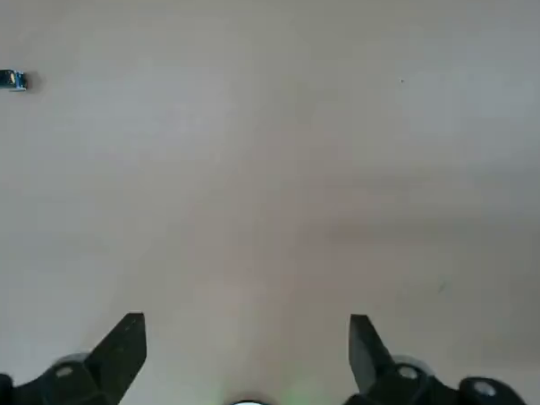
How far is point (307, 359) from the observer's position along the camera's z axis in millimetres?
699

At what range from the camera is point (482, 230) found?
25.33 inches

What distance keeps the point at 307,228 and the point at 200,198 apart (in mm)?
208

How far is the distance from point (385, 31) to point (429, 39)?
75 millimetres

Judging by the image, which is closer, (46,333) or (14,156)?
(14,156)

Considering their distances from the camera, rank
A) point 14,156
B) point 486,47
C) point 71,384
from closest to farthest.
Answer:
point 71,384
point 486,47
point 14,156

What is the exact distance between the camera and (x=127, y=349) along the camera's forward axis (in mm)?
126

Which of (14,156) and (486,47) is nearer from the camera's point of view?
(486,47)

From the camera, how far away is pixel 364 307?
2.217 feet

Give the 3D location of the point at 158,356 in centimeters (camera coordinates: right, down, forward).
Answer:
(-23.0, 31.8, 70.6)

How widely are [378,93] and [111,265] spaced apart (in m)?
0.593

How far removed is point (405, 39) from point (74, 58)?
574mm

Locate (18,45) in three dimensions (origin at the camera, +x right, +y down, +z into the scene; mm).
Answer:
(-441, -276, 605)

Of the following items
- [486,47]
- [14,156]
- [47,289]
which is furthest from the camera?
[47,289]

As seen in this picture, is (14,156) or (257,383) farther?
(257,383)

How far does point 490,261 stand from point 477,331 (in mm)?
146

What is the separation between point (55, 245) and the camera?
669 mm

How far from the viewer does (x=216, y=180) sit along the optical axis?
63.9cm

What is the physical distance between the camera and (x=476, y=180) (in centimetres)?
62.7

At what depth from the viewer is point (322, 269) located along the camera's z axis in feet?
2.178

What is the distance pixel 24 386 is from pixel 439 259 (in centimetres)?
68.3

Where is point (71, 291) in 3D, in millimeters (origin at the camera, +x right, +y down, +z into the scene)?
(-398, 180, 686)

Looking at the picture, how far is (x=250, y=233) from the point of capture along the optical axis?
2.148 ft
